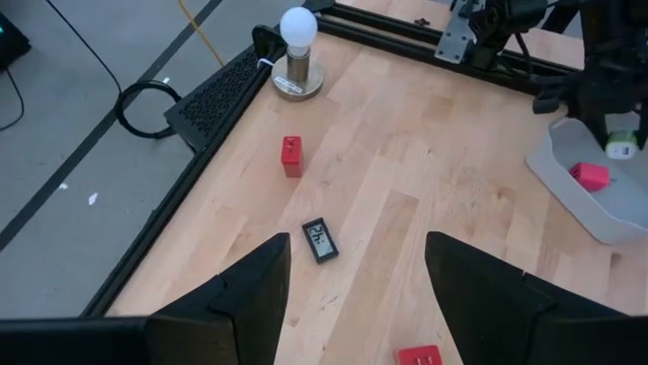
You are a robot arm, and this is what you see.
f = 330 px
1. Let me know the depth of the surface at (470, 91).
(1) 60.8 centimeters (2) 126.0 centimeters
(1)
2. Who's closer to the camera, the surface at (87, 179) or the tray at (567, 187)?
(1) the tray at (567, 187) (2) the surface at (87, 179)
(1)
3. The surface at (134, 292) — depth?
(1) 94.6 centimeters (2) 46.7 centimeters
(2)
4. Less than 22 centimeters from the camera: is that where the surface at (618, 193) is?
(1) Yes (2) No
(2)
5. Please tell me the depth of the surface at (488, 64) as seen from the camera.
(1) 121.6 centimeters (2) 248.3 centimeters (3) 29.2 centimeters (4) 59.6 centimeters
(4)
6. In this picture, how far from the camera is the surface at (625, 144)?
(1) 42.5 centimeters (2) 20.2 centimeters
(1)
